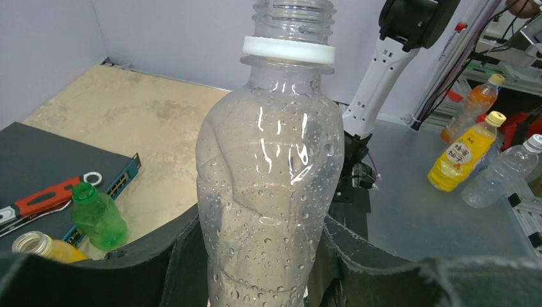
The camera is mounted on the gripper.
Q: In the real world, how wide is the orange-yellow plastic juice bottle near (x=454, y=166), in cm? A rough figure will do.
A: 6 cm
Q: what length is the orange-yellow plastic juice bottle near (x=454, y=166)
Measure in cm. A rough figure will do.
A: 22 cm
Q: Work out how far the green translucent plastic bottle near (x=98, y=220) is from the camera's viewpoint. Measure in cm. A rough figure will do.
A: 43 cm
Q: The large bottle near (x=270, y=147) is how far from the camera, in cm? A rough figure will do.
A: 8 cm
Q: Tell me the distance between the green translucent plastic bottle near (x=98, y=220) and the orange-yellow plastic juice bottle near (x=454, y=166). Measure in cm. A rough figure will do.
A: 75 cm
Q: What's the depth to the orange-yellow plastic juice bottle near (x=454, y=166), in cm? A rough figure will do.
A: 65 cm
